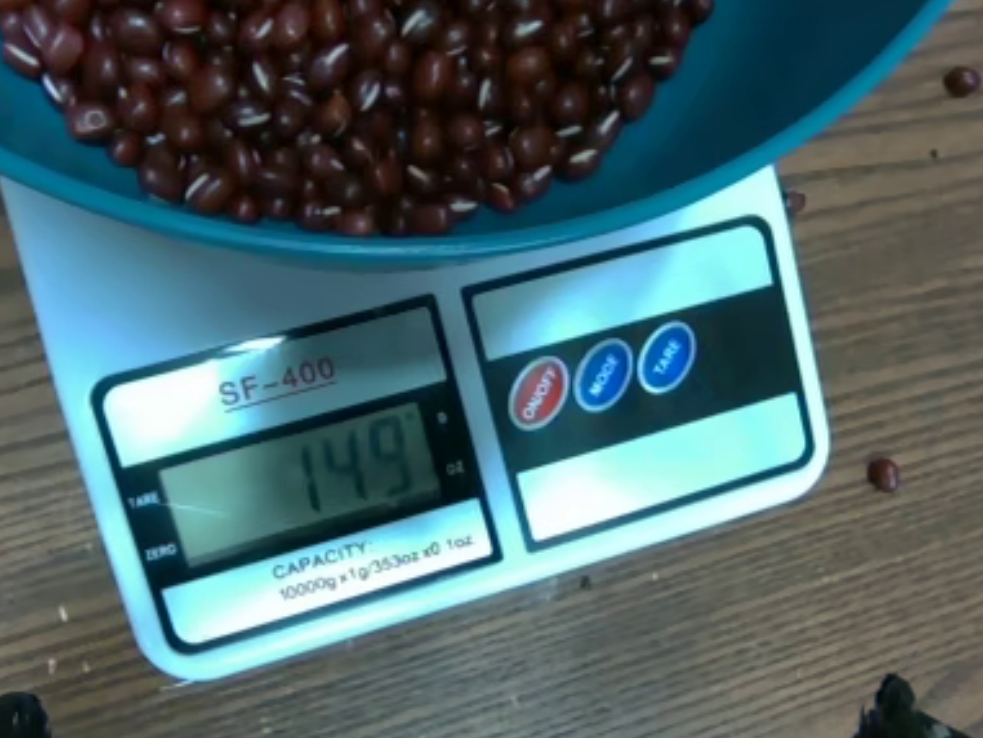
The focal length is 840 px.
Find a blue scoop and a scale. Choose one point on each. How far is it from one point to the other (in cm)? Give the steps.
Blue scoop: pixel (795, 45), depth ≈ 12.0 cm
Scale: pixel (377, 445), depth ≈ 16.7 cm
Gap in the image plane ≈ 8.7 cm
Depth gap = 16.7 - 12.0 = 4.7 cm
Straight-line distance = √(gap in the image plane² + depth gap²) = √(8.7² + 4.7²) = 9.9 cm
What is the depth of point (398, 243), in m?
0.084
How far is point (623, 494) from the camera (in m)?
0.177
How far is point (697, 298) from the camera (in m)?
0.176
